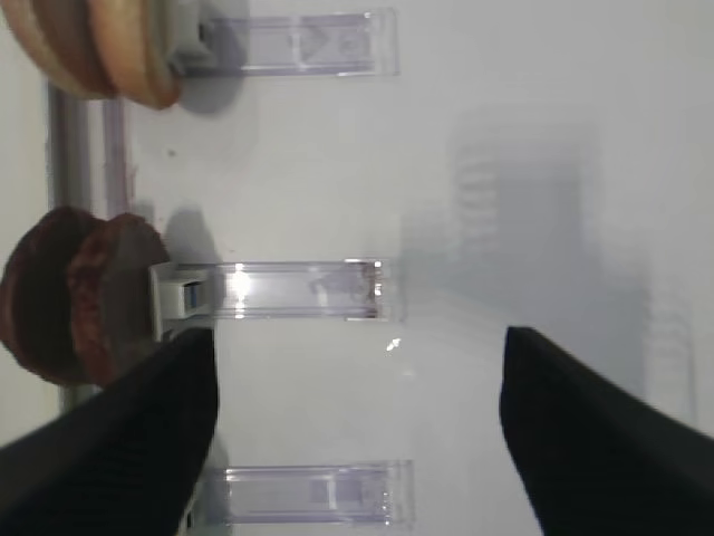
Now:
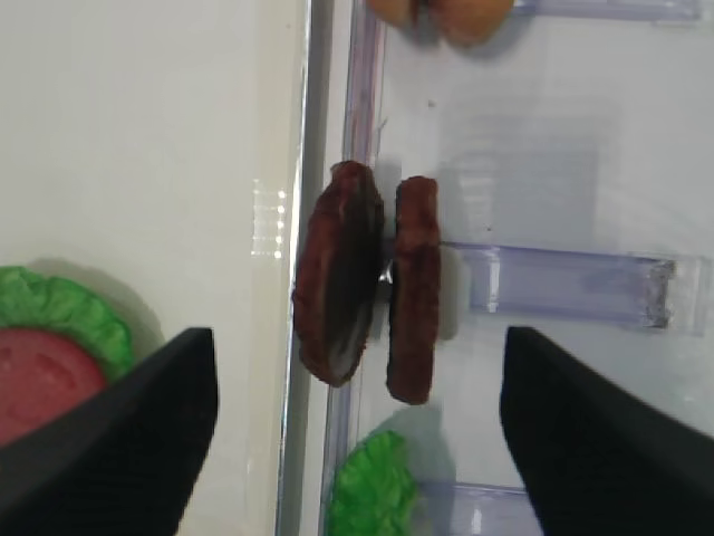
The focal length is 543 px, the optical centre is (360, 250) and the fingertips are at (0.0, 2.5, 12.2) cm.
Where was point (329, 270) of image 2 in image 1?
[16, 292]
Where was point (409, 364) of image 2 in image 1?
[90, 358]
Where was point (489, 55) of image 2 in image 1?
[213, 111]
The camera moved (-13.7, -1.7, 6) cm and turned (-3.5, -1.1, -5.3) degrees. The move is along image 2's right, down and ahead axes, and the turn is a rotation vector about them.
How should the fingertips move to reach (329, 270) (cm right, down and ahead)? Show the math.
Same point in image 1: (16, 292)
Lens distortion: small
Corrected for the turn = (16, 292) rotated by (3.5, 1.1, 5.3) degrees = (30, 227)
Disparity in x = 30 - 329 = -299 px
Pixels from centre = 30 - 360 = -330 px
Depth = (focal length × move right - pixels from centre × move ahead) / disparity = (543 × (-13.7) - (-330) × 6) / (-299) = (-7439.1 - (-1980)) / (-299) = -5459.1 / (-299) = 18.3 cm
Right of the camera = (x - centre x) × depth / focal length = (329 - 360) × 18.3 / 543 = -1.0 cm
Down from the camera = (y - centre y) × depth / focal length = (270 - 250) × 18.3 / 543 = 0.7 cm
Offset = (right, down, depth) - fingertips = (-1.0, 0.7, 18.3) - (0.0, 2.5, 12.2) = (-1.0, -1.8, 6.1) cm
Would the fingertips close on that exact spot? no
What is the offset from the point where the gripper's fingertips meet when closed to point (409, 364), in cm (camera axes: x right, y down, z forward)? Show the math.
Same point in image 1: (90, 358)
Lens distortion: small
Corrected for the turn = (90, 358) rotated by (3.5, 1.1, 5.3) degrees = (98, 299)
Disparity in x = 98 - 409 = -311 px
Pixels from centre = 98 - 360 = -262 px
Depth = (focal length × move right - pixels from centre × move ahead) / disparity = (543 × (-13.7) - (-262) × 6) / (-311) = (-7439.1 - (-1572)) / (-311) = -5867.1 / (-311) = 18.9 cm
Right of the camera = (x - centre x) × depth / focal length = (409 - 360) × 18.9 / 543 = 1.7 cm
Down from the camera = (y - centre y) × depth / focal length = (364 - 250) × 18.9 / 543 = 4.0 cm
Offset = (right, down, depth) - fingertips = (1.7, 4.0, 18.9) - (0.0, 2.5, 12.2) = (1.7, 1.5, 6.7) cm
Would the fingertips close on that exact spot? no
